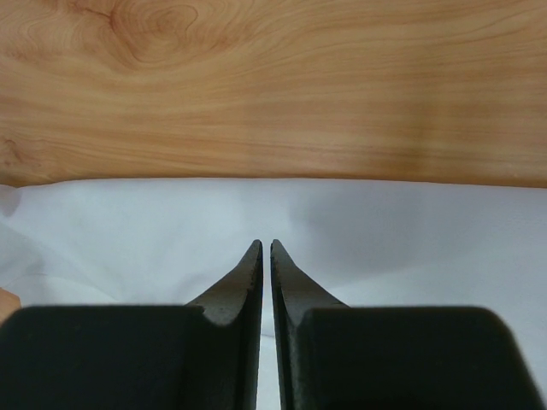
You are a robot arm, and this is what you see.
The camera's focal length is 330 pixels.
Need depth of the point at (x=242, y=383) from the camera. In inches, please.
2.6
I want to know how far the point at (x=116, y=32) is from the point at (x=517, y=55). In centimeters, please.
19.8
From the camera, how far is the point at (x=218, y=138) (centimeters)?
18.1
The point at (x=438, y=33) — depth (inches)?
4.9
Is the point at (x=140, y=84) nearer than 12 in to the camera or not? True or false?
true
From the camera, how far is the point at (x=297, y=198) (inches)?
6.6
